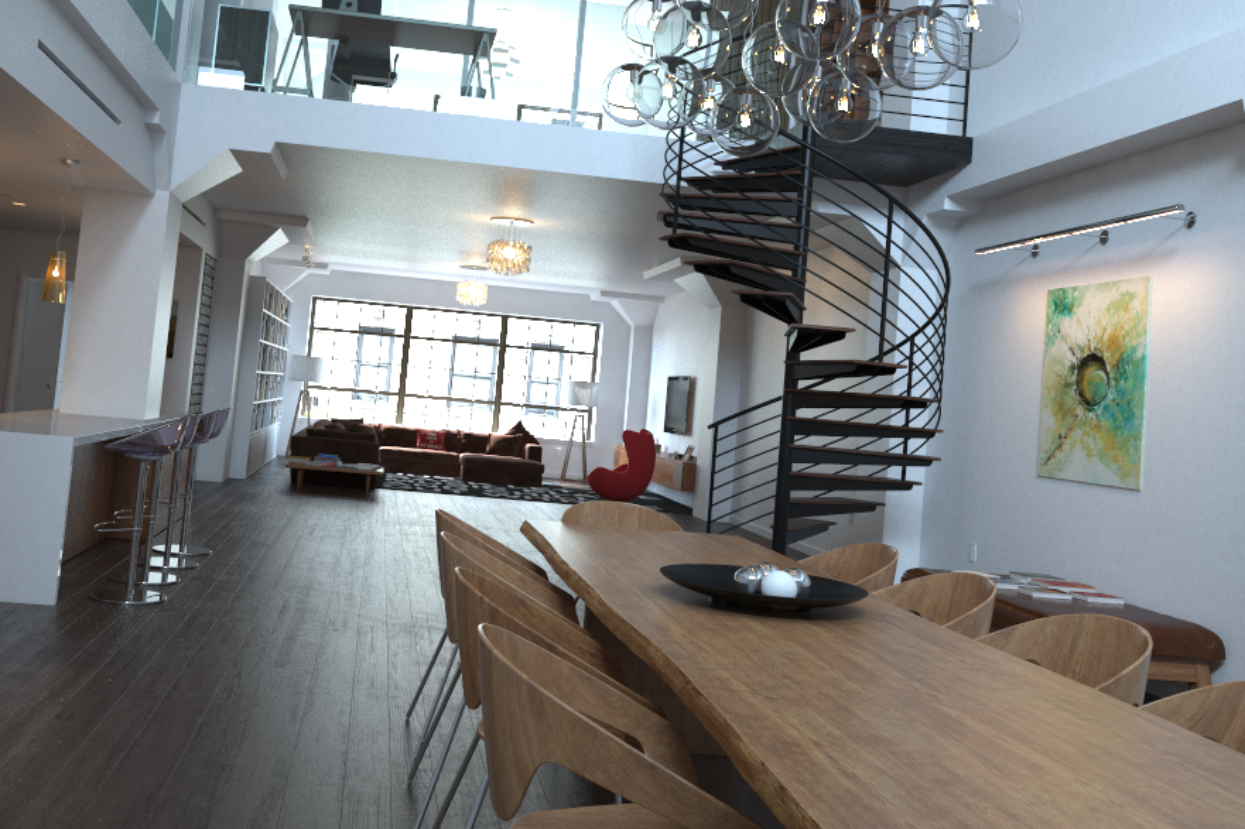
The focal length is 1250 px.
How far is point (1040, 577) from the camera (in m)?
7.42
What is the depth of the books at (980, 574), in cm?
736.3
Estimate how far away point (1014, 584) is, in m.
7.03
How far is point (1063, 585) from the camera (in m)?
7.11
